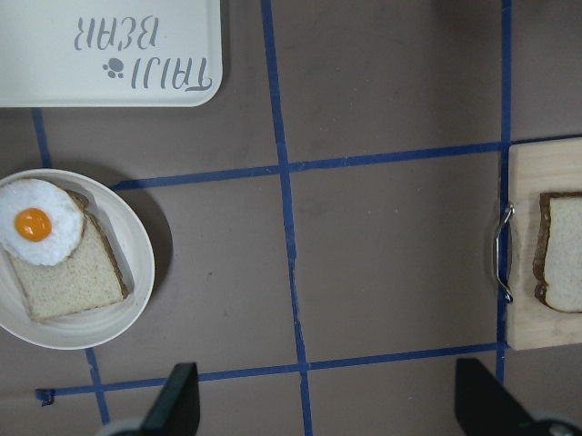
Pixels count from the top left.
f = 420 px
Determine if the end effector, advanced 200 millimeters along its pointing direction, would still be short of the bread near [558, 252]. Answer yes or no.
yes
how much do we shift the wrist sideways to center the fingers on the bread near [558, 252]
10.6 inches right, more or less.
